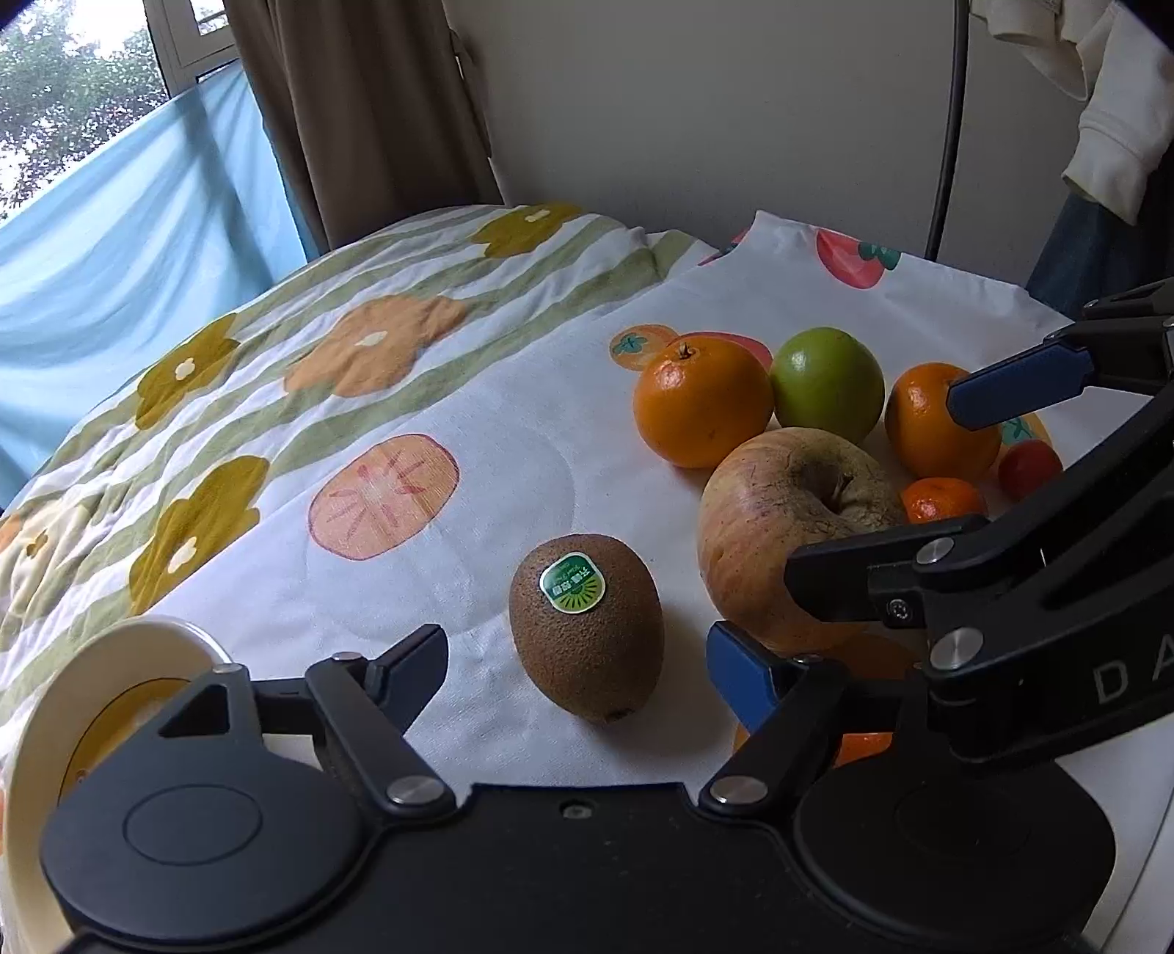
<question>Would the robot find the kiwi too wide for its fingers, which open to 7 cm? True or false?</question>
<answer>False</answer>
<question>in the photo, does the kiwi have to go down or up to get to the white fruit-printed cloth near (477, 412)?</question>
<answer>Up</answer>
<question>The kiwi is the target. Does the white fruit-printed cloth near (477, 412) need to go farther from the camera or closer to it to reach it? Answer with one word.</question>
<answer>Closer</answer>
